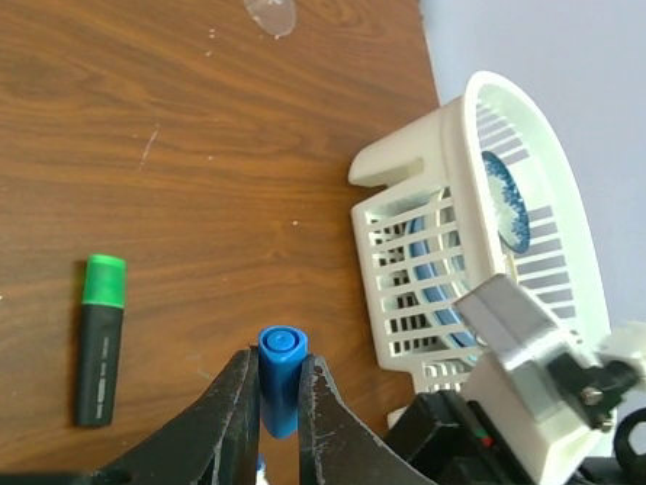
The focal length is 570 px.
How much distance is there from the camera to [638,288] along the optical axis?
0.734 meters

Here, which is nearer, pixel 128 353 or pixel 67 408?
pixel 67 408

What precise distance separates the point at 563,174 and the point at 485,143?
0.110 metres

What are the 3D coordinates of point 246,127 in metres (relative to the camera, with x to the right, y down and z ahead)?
(-0.069, -0.103, 0.510)

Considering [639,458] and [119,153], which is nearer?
[639,458]

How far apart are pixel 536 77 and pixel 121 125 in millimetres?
636

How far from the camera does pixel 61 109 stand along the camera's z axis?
37.6 centimetres

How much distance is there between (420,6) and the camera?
95.4 centimetres

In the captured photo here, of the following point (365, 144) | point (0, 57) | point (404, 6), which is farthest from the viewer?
point (404, 6)

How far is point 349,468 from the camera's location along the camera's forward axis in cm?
7.5

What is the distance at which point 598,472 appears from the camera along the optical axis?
25.1cm

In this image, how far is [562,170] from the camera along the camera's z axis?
0.705 meters

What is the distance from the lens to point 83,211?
1.213 ft

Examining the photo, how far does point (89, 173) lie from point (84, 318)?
10.1 cm

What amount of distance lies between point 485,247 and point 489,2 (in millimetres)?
564

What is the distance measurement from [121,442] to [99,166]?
18.5cm

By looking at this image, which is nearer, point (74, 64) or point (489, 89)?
point (74, 64)

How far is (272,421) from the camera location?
0.475ft

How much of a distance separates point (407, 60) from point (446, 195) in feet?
1.153

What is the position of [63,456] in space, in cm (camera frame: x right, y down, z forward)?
(-15.3, 12.6, 32.1)

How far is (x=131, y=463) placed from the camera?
0.248ft

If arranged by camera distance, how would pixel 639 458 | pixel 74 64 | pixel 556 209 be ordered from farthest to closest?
pixel 556 209 > pixel 74 64 > pixel 639 458

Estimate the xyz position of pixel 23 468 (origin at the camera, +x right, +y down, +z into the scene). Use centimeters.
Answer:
(-16.7, 12.6, 30.3)
